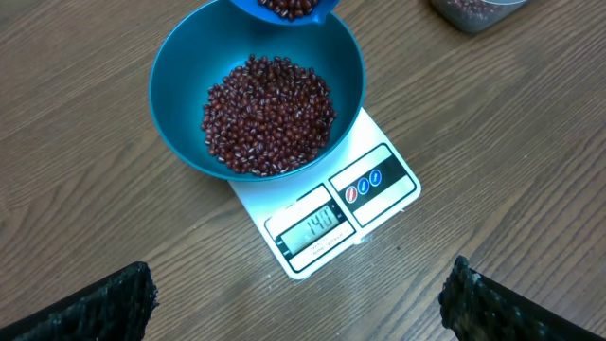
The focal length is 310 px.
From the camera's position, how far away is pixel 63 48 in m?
0.378

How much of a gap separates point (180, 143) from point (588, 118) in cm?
41.4

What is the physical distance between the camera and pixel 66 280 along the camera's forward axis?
296mm

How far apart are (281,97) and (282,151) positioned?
0.051 meters

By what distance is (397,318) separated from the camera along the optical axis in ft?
0.912

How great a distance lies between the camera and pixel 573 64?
1.137 feet

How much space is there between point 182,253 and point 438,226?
25.3cm

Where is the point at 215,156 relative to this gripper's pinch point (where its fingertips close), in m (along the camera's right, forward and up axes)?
(-0.080, 0.183, 0.047)

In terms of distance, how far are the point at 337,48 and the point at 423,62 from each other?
0.454ft

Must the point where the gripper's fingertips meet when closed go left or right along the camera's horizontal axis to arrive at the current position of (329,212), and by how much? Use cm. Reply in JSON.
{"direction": "right", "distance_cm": 2.4}

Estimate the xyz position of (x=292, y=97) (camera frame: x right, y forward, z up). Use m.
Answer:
(-0.012, 0.281, 0.068)

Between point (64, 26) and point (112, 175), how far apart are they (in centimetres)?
22.2

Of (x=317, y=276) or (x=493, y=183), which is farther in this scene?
(x=493, y=183)

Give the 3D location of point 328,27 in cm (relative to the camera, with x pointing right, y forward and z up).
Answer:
(2.0, 26.5, 12.4)

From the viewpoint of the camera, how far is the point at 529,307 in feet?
0.217

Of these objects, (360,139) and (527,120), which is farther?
(527,120)

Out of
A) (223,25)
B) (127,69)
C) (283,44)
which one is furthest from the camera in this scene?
(127,69)

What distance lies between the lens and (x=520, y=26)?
1.194 ft

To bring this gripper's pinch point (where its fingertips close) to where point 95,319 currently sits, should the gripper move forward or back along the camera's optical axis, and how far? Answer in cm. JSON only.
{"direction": "back", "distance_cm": 2.5}

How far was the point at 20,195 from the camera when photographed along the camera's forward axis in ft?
1.061

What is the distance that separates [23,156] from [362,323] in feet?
1.310

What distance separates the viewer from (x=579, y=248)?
290mm

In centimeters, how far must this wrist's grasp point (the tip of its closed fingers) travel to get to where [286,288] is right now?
20.8

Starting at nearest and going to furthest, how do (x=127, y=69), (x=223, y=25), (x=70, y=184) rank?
1. (x=223, y=25)
2. (x=70, y=184)
3. (x=127, y=69)

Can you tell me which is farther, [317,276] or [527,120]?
[527,120]

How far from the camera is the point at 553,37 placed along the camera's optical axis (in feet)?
1.173

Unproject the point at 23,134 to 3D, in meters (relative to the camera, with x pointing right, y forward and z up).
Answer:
(-0.319, 0.345, 0.041)
